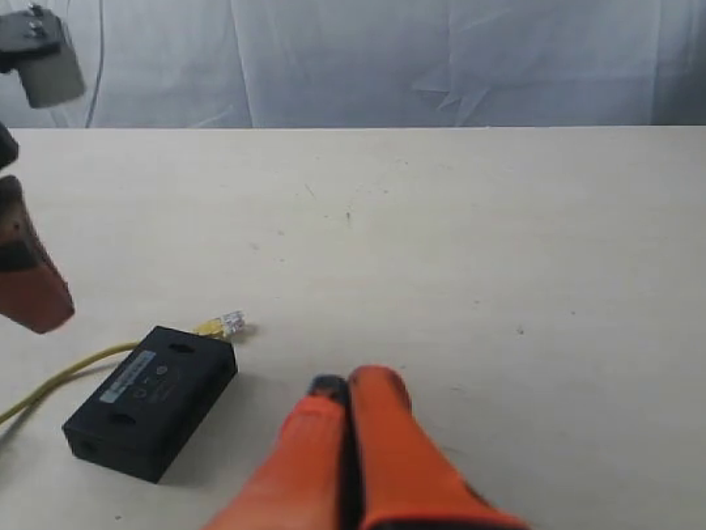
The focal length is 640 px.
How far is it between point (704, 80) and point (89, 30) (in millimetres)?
726

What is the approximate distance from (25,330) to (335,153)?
32.5 cm

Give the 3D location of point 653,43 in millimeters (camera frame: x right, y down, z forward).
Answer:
(323, -239, 701)

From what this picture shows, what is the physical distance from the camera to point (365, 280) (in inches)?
18.16

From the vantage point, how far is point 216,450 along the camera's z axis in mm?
345

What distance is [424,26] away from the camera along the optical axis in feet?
2.408

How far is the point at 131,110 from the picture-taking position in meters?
0.861

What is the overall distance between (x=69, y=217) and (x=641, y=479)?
0.479 meters

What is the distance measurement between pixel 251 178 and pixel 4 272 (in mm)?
345

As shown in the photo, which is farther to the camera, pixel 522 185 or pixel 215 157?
pixel 215 157

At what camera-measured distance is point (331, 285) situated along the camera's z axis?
18.08 inches

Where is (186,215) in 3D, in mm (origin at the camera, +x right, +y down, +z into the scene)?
(-144, -43, 555)

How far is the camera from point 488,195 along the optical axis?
1.809 feet

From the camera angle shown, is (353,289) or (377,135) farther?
(377,135)

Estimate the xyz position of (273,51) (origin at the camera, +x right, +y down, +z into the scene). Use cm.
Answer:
(-9.7, -26.0, 78.2)

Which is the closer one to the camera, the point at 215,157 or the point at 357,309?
the point at 357,309

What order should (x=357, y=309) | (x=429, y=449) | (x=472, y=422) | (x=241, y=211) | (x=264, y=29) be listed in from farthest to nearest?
(x=264, y=29)
(x=241, y=211)
(x=357, y=309)
(x=472, y=422)
(x=429, y=449)

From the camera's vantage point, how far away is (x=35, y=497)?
32.7 cm

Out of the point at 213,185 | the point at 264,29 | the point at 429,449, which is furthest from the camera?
the point at 264,29

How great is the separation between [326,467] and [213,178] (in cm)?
54.9

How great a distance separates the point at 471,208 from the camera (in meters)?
0.535

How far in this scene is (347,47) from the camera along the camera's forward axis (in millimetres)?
763

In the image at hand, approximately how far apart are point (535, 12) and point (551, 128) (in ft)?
0.483
